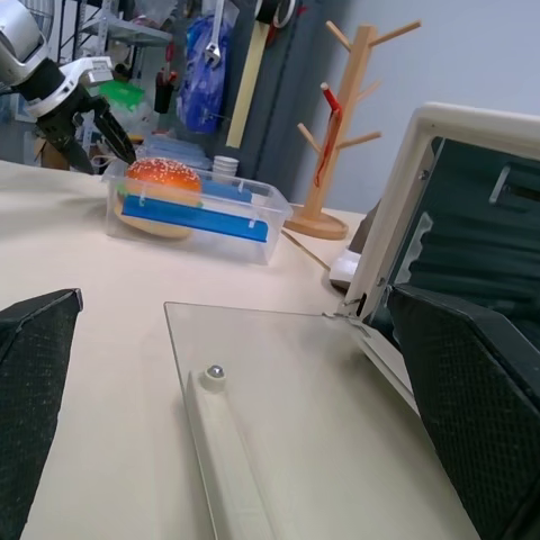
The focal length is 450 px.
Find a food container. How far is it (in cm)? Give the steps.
Location: (236, 218)
Edges: (108, 195), (282, 226)
Size in pixels = √((282 - 108)² + (226 - 195)²) = 177 px
Real size ≈ 18.4 cm
Depth = focal length · real size / size in pixels = 450 · 18.4 / 177 = 46.8 cm
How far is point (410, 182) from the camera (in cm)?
30.4
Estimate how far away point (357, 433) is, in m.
0.26
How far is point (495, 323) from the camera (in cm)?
7.2
